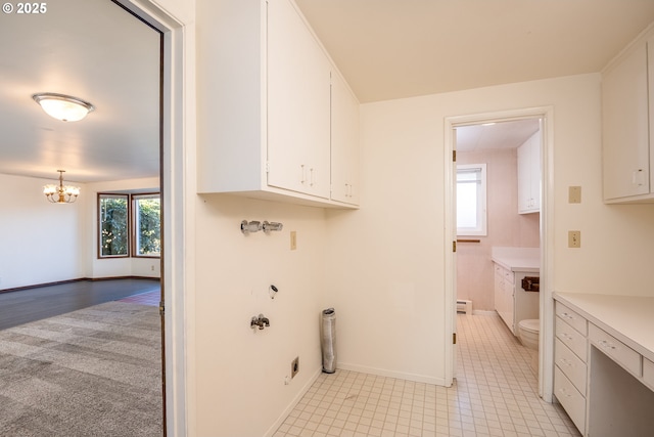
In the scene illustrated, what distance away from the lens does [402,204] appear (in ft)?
8.32

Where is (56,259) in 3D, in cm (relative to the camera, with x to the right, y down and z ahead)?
(-576, 87, 651)

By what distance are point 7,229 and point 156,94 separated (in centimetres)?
580

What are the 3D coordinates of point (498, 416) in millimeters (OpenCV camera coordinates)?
(1126, 1298, 2010)

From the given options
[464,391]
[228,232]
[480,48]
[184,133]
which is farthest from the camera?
[464,391]

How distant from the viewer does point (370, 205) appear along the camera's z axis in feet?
8.64

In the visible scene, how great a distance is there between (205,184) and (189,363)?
2.40 feet

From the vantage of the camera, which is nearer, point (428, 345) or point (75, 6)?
point (75, 6)

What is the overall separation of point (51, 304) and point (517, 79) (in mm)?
6861

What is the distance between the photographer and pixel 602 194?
211 centimetres

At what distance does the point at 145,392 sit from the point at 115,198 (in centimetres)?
641

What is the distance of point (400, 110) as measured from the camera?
254 centimetres

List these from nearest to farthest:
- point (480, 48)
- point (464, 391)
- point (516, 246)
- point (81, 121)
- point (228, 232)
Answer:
1. point (228, 232)
2. point (480, 48)
3. point (464, 391)
4. point (81, 121)
5. point (516, 246)

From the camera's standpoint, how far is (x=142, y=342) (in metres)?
3.31

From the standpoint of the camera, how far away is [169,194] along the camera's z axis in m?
1.23

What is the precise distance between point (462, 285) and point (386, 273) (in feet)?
7.94

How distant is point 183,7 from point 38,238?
289 inches

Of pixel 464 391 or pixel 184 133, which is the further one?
pixel 464 391

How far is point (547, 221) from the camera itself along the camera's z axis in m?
2.19

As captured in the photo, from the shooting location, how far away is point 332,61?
1.95 metres

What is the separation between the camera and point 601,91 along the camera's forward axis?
6.89 ft

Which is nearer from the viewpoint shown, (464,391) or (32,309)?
(464,391)

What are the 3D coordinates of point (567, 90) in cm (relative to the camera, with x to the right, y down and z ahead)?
(171, -91, 217)
